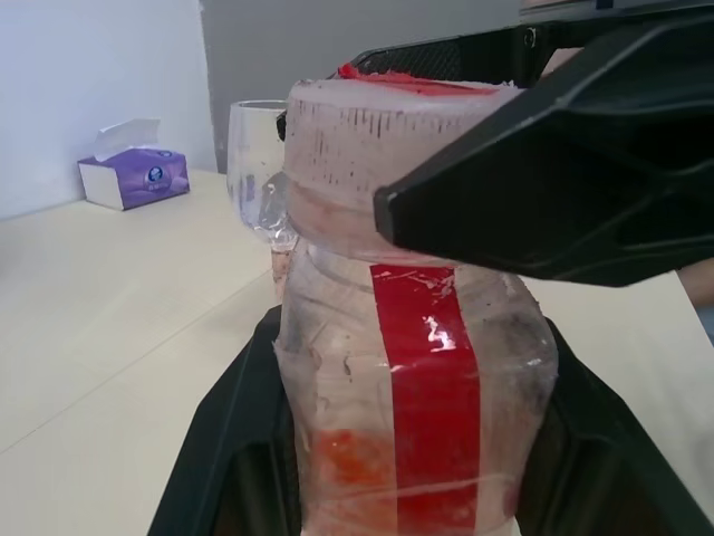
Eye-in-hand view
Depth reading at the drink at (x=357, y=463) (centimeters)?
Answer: It's roughly 6.1 cm from the lens.
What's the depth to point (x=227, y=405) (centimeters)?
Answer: Approximately 6.3 cm.
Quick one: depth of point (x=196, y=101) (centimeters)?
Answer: Close to 79.8 cm.
